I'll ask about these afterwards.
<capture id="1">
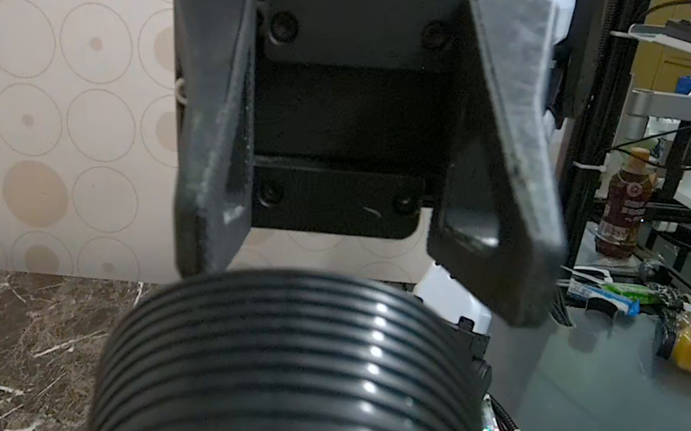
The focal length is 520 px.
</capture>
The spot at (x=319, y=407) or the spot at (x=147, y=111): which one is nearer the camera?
The spot at (x=319, y=407).
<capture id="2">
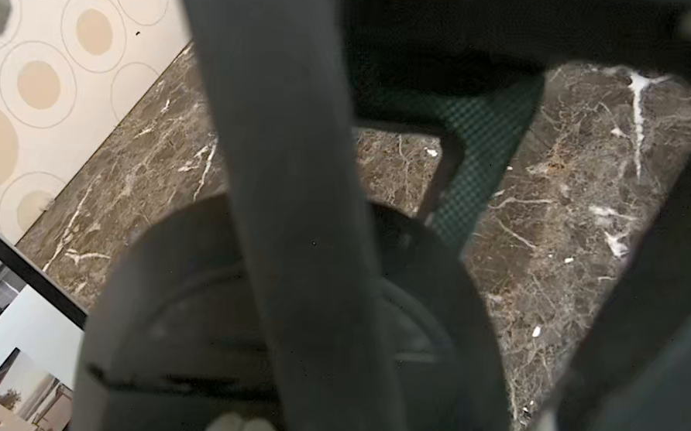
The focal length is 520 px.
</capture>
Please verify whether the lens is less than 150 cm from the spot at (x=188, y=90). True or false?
True.
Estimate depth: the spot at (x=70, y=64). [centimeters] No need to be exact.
65 cm.
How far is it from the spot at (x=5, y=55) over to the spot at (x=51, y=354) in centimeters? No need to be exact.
41 cm.
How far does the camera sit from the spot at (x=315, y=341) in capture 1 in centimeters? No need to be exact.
6 cm.
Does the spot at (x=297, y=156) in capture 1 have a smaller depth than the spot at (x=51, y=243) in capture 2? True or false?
True.
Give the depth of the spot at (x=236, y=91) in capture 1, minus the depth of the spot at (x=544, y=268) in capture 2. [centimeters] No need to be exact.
-27 cm.
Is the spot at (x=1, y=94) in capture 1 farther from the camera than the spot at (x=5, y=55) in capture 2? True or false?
True.
